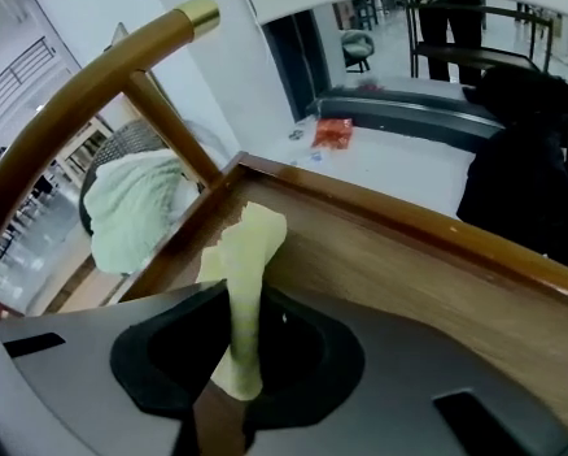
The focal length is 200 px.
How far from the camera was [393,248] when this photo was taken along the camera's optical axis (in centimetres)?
10.3

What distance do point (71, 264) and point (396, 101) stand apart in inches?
77.41

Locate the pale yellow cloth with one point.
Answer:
(248,259)

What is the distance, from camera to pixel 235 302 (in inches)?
3.84

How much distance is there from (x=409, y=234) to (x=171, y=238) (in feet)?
0.513

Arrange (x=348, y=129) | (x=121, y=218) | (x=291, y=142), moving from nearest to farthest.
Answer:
(x=121, y=218) → (x=348, y=129) → (x=291, y=142)

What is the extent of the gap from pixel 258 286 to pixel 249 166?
94 millimetres

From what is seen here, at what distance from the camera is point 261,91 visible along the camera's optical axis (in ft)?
1.548

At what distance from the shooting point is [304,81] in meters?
0.557

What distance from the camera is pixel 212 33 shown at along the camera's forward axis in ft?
0.936

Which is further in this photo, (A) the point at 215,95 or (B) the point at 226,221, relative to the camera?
(A) the point at 215,95

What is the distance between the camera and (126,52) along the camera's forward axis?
62 millimetres

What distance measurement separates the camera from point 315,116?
60.7 centimetres

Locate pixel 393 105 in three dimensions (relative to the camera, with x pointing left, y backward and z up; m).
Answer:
(-0.347, -0.501, 0.343)

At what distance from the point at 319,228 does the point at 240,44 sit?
0.516 meters

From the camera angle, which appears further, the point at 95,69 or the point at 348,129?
the point at 348,129

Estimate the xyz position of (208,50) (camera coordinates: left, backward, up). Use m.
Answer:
(0.154, -0.303, 0.394)

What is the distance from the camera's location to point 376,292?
0.320 ft
